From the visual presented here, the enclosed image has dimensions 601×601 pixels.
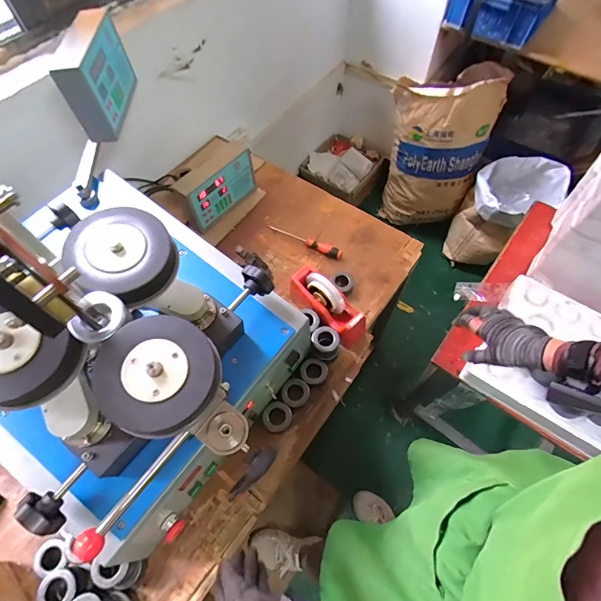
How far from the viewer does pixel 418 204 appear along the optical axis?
5.328 ft

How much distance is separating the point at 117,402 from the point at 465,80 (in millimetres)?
1643

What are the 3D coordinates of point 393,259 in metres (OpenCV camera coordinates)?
(0.251, -0.110, 0.991)

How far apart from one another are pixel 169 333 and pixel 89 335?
90mm

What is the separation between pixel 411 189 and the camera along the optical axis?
5.249ft

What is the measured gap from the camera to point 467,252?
5.313ft

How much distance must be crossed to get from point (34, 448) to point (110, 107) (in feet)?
2.11

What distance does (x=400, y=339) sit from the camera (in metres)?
1.51

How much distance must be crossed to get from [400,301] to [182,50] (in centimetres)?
119.2

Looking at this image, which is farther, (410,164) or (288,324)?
(410,164)

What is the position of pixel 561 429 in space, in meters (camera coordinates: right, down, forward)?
(0.498, 0.246, 0.704)

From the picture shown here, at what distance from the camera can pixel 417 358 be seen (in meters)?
1.44

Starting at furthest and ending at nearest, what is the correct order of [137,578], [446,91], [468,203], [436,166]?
1. [468,203]
2. [436,166]
3. [446,91]
4. [137,578]

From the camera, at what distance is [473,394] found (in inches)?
31.38

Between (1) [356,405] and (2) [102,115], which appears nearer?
(2) [102,115]

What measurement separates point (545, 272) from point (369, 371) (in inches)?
30.81

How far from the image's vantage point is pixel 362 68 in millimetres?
1627

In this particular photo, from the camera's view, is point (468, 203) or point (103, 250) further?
point (468, 203)

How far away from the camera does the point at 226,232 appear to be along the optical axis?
3.401 ft

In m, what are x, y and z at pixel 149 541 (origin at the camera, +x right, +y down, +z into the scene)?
(-0.255, 0.408, 0.624)

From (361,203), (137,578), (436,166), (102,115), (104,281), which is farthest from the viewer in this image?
(361,203)

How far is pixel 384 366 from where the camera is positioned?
1456 mm

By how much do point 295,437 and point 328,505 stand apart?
62.5 cm
